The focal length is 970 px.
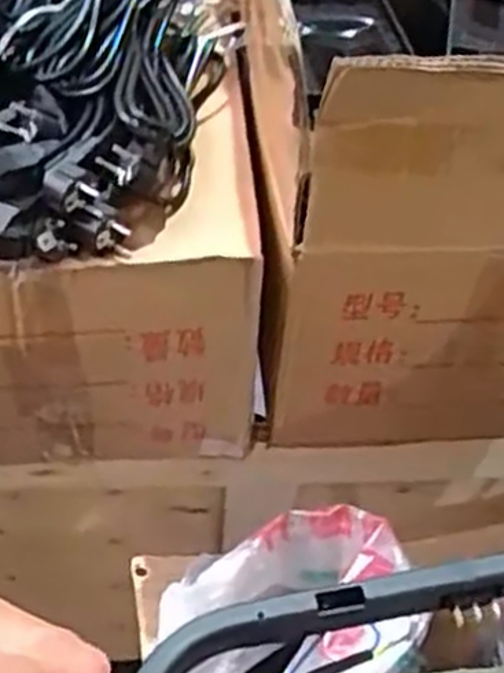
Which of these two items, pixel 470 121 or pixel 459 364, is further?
pixel 459 364

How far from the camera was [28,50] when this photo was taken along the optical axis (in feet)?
2.575

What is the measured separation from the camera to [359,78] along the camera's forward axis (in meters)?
0.602

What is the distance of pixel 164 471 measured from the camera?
0.949m

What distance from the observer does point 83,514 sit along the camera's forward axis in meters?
1.011

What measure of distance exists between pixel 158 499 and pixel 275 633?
50.6 cm

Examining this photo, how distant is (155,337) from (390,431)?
27.2cm

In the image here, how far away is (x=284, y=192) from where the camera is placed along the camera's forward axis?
76.8cm

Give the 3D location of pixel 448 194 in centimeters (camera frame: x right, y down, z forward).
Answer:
(14.2, -10.2, 69.9)

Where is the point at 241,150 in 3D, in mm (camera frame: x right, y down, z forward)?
(-9, -156, 820)

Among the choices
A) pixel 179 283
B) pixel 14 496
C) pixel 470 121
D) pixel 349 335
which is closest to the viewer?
pixel 470 121

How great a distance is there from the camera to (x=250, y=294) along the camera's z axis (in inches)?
29.85

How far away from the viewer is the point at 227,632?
49.5 cm

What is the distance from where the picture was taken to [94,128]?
0.749 m

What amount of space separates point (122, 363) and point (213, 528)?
34.7cm

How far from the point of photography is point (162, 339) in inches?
30.21

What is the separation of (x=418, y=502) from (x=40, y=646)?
700 millimetres

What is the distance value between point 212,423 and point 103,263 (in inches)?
7.78

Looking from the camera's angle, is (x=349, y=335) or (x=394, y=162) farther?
(x=349, y=335)

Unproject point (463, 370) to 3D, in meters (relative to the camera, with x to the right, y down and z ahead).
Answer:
(0.189, 0.030, 0.857)

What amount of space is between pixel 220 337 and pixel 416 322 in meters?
0.164

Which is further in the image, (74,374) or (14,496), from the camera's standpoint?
(14,496)

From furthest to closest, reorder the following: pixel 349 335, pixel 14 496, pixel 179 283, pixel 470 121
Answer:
pixel 14 496 → pixel 349 335 → pixel 179 283 → pixel 470 121
